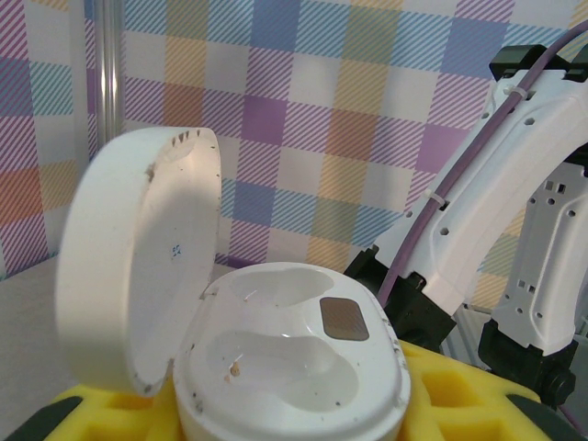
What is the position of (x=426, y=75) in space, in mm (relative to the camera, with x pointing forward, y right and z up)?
(638, 245, 260)

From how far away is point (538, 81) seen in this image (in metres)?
0.247

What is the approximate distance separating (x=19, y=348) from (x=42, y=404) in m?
0.110

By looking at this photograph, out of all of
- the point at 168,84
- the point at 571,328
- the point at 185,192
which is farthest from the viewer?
the point at 168,84

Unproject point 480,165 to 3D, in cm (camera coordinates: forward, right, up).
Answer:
(24.7, 13.2, 3.8)

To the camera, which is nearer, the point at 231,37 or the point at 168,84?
the point at 231,37

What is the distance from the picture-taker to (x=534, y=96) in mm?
244

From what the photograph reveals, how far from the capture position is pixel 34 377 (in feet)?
1.370

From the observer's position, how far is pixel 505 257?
696 mm

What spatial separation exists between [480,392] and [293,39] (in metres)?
0.705

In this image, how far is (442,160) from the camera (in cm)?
67.3

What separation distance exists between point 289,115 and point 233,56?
0.157 m

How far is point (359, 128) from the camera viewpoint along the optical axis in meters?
0.688

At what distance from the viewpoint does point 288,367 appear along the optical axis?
64mm

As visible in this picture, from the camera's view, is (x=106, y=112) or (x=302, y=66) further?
(x=106, y=112)

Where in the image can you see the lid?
(138, 267)

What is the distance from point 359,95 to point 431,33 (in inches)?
6.07

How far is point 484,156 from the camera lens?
0.811 feet

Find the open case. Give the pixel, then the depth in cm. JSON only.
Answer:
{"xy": [294, 367], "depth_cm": 6.4}
